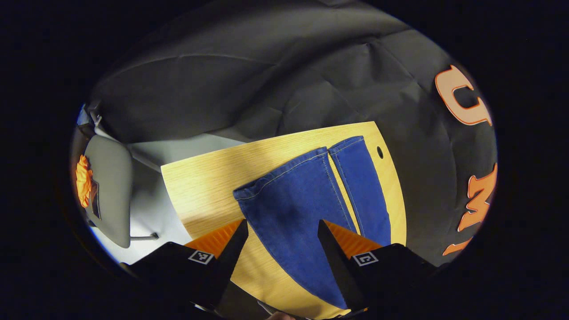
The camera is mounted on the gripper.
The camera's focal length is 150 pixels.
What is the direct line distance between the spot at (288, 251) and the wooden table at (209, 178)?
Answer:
0.161 m
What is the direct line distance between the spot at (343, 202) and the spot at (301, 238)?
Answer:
0.126 m
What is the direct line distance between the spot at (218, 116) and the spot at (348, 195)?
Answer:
0.734 m
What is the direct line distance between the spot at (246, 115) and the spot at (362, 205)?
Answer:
0.805 m
